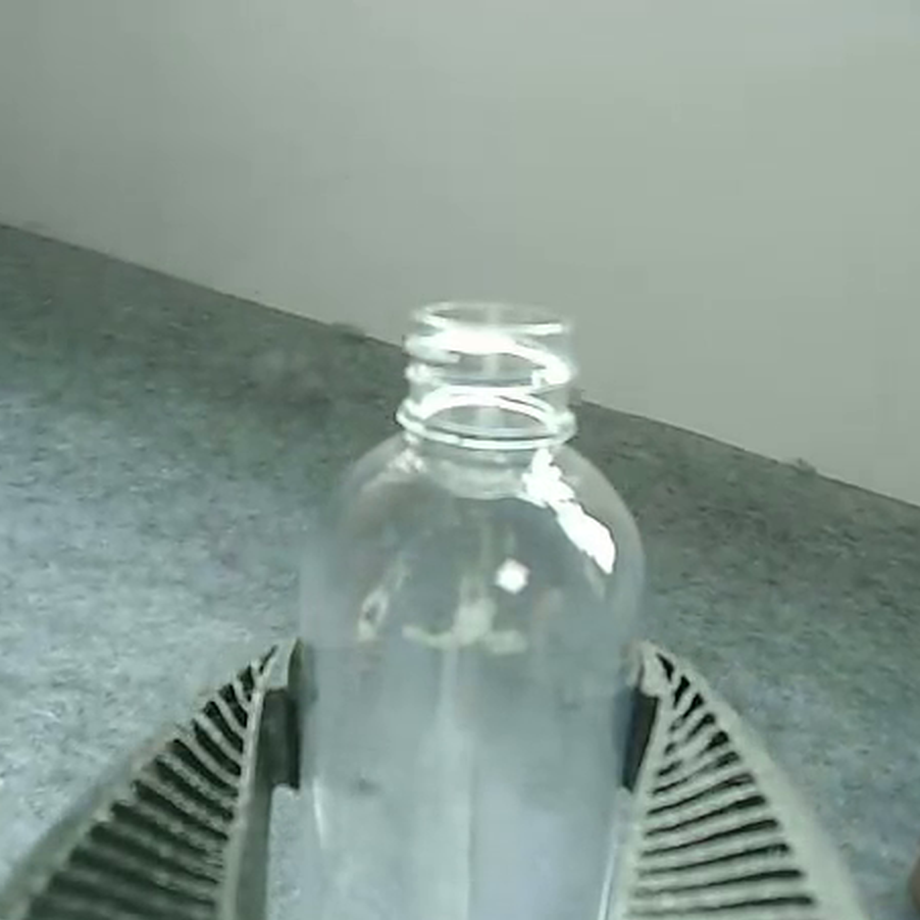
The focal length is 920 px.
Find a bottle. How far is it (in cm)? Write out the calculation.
Position in the image: (474, 576)
Endpoints: (303, 638), (632, 644)
Size in pixels = √((632 - 303)² + (644 - 638)²) = 329 px
Actual size ≈ 4.2 cm
Distance = focal length · actual size / size in pixels = 920 · 4.2 / 329 = 11.7 cm
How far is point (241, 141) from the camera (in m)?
0.49
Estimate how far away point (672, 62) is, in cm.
38.8
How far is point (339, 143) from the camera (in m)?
0.47
